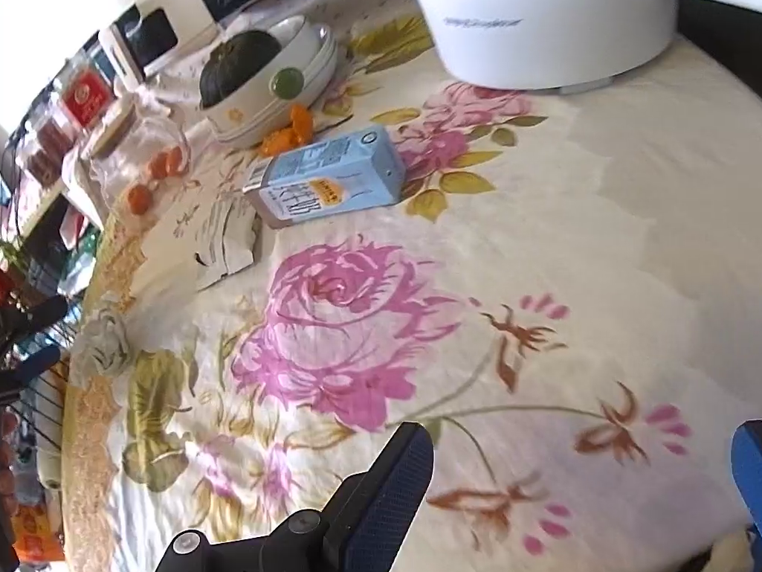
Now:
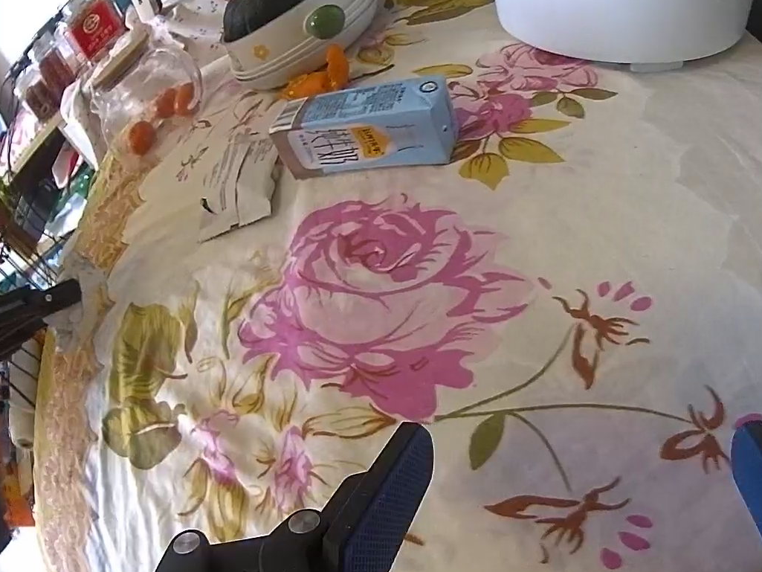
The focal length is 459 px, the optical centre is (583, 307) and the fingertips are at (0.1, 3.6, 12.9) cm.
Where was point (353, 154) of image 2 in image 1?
[316, 204]
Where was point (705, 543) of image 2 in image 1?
[620, 529]
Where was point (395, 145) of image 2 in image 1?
[348, 192]
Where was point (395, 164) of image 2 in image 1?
[352, 208]
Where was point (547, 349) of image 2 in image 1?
[476, 360]
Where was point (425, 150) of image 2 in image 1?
[375, 194]
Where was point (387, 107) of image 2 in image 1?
[336, 160]
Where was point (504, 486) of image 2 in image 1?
[440, 481]
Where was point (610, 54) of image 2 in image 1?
[540, 82]
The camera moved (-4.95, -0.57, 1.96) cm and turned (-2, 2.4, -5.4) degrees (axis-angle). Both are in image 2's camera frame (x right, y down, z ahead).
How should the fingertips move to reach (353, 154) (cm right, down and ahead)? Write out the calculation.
Same point in image 1: (316, 204)
Lens distortion: too large to triangulate
Depth ≈ 25.1 cm
Right of the camera ≈ -14.5 cm
Down from the camera ≈ -9.6 cm
From the fingertips = (right, down, depth) − fingertips = (-14.5, -9.6, 25.1) − (0.1, 3.6, 12.9) = (-14.6, -13.2, 12.2) cm
Between the fingers? no
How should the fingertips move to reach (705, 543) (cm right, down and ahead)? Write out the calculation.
Same point in image 1: (620, 529)
Lens distortion: too large to triangulate
Depth ≈ 16.4 cm
Right of the camera ≈ 4.9 cm
Down from the camera ≈ 9.6 cm
From the fingertips = (right, down, depth) − fingertips = (4.9, 9.6, 16.4) − (0.1, 3.6, 12.9) = (4.8, 6.0, 3.5) cm
Between the fingers? no
